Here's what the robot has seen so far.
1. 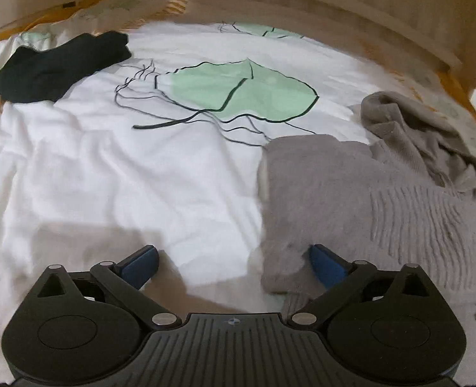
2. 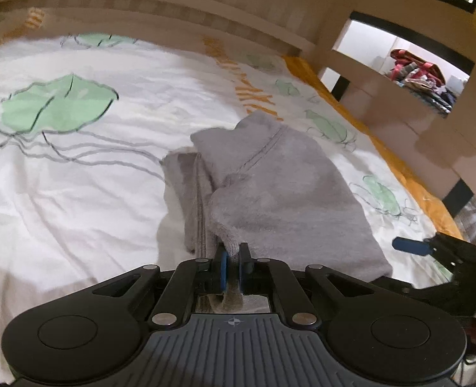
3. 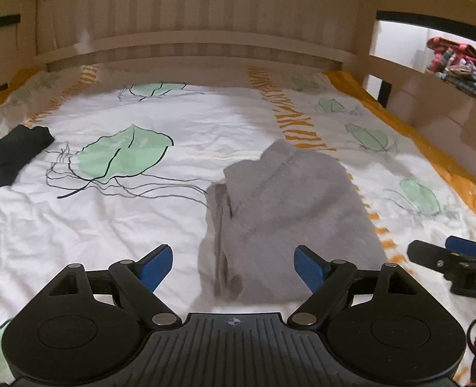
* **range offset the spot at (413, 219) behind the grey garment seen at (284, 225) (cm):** 7.9
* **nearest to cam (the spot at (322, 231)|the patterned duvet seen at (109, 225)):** spot at (322, 231)
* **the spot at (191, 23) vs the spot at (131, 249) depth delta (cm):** 68.7
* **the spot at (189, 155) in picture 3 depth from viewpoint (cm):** 46.4
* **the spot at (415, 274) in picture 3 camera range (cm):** 25.6
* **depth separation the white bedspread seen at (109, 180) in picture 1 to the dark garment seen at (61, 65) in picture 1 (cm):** 9.5
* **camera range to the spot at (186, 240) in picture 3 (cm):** 29.2
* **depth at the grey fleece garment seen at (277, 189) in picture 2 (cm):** 22.0
